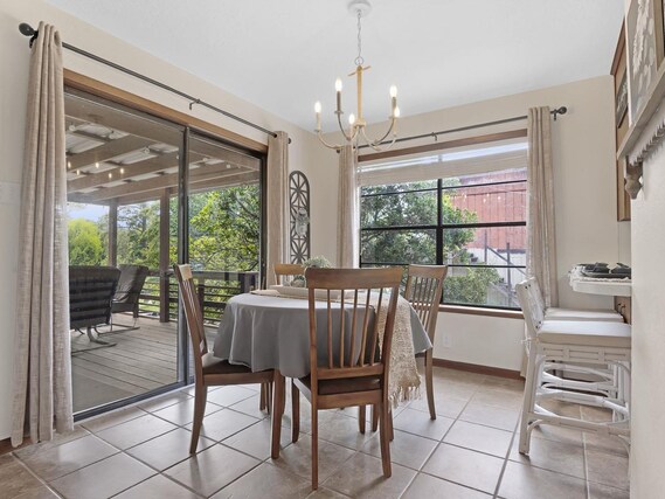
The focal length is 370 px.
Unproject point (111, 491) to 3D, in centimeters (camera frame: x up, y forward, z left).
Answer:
(-114, 177, 104)

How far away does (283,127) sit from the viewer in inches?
166

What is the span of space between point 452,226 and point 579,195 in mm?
1132

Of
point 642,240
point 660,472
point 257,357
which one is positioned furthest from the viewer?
point 257,357

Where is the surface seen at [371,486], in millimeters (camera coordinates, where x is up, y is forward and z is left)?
(-1139, 1796, -186)

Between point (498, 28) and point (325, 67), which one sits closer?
point (498, 28)

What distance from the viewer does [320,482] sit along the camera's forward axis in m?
1.83

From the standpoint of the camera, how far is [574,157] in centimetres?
320

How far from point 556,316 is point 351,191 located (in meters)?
2.37

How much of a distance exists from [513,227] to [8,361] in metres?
3.96

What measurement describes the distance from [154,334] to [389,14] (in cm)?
293

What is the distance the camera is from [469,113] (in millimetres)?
3701

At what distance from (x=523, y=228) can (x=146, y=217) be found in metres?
3.34

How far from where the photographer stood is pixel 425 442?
2.24 metres

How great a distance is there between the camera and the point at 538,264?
10.4 feet

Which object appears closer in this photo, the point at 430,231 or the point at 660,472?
the point at 660,472

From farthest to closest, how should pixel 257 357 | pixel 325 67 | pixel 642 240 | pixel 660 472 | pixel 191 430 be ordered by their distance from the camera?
pixel 325 67 → pixel 191 430 → pixel 257 357 → pixel 642 240 → pixel 660 472

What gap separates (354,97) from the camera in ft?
11.9

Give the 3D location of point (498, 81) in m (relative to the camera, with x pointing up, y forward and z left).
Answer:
(1.47, 3.26, -1.45)

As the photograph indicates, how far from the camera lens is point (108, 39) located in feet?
8.60

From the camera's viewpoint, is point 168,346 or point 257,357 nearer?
point 257,357

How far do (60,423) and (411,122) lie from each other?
386cm

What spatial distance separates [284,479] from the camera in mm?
1851
